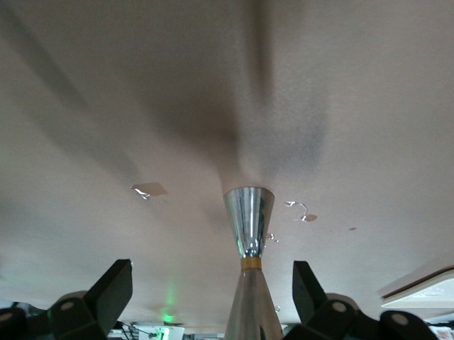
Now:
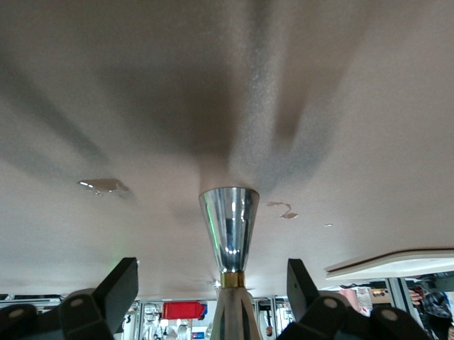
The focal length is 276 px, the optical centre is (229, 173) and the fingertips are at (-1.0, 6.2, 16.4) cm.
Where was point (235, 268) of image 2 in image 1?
[252, 253]
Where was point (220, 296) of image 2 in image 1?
[241, 278]
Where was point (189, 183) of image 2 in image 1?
[213, 184]
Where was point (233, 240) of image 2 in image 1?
[250, 229]
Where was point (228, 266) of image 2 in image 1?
[247, 252]
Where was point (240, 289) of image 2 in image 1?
[257, 272]
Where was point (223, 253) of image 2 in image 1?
[243, 242]
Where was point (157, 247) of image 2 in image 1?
[201, 258]
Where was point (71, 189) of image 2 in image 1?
[127, 195]
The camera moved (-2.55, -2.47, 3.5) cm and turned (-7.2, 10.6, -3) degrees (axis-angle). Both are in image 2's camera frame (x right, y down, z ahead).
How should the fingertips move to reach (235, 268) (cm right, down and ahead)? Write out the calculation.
Match in image 1: (252, 253)
Lens distortion: small
Corrected for the turn = (252, 253) rotated by (7.2, -10.6, 3) degrees = (198, 216)
Parallax in y = 216 - 268 = -52 px
Pixels from centre = 216 - 173 = 43 px
Depth = (focal length * move down - pixels from centre * move ahead) / parallax = (276 * (-2.47) - 43 * 3.5) / (-52) = (-681.72 - 150.5) / (-52) = -832.22 / (-52) = 16.0 cm
Right of the camera = (x - centre x) * depth / focal length = (235 - 229) * 16.0 / 276 = 0.3 cm
Down from the camera = (y - centre y) * depth / focal length = (268 - 173) * 16.0 / 276 = 5.5 cm
From the fingertips = (right, down, depth) - fingertips = (0.3, 5.5, 16.0) - (-1.0, 6.2, 16.4) = (1.3, -0.7, -0.4) cm
Between the fingers? yes
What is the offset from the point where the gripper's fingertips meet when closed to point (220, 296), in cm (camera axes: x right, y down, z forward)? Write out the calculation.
Match in image 1: (241, 278)
Lens distortion: small
Corrected for the turn = (241, 278) rotated by (7.2, -10.6, 3) degrees = (186, 240)
Parallax in y = 240 - 296 = -56 px
Pixels from centre = 240 - 173 = 67 px
Depth = (focal length * move down - pixels from centre * move ahead) / parallax = (276 * (-2.47) - 67 * 3.5) / (-56) = (-681.72 - 234.5) / (-56) = -916.22 / (-56) = 16.4 cm
Right of the camera = (x - centre x) * depth / focal length = (220 - 229) * 16.4 / 276 = -0.5 cm
Down from the camera = (y - centre y) * depth / focal length = (296 - 173) * 16.4 / 276 = 7.3 cm
From the fingertips = (right, down, depth) - fingertips = (-0.5, 7.3, 16.4) - (-1.0, 6.2, 16.4) = (0.5, 1.1, 0.0) cm
Between the fingers? maybe
